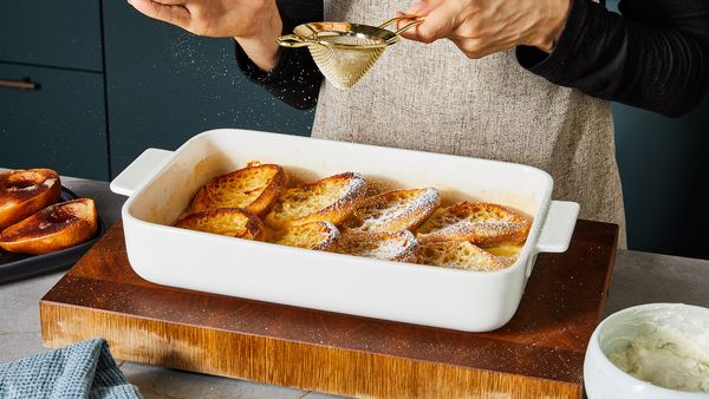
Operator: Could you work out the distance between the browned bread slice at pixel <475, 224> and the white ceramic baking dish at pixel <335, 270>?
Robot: ~0.16 m
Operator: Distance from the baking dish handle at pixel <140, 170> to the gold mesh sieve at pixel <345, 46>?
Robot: It comes to 0.21 m.
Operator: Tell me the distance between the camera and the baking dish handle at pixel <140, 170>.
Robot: 1.34 m, roughly.
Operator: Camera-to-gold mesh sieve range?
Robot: Maybe 1.28 m.
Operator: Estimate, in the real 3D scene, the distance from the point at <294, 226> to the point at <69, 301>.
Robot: They're about 0.20 m apart.
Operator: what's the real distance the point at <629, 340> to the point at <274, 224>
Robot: 0.34 m or so.
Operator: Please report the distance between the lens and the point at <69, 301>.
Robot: Approximately 1.24 m.
